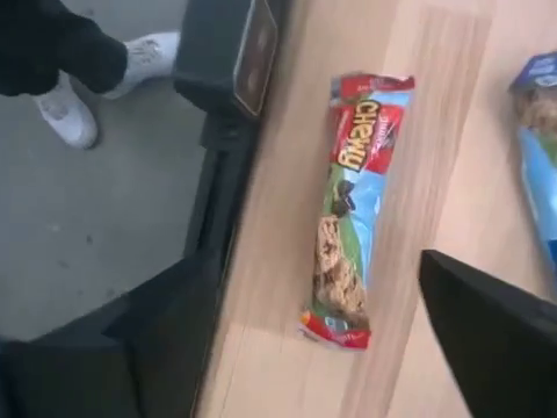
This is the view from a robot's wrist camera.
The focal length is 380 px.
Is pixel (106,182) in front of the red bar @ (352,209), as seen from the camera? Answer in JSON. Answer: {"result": false}
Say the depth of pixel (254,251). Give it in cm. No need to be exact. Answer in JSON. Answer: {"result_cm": 19}
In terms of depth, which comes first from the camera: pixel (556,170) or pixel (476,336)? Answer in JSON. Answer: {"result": "pixel (476,336)"}
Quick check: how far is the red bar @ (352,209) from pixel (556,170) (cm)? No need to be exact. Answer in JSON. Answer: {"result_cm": 10}
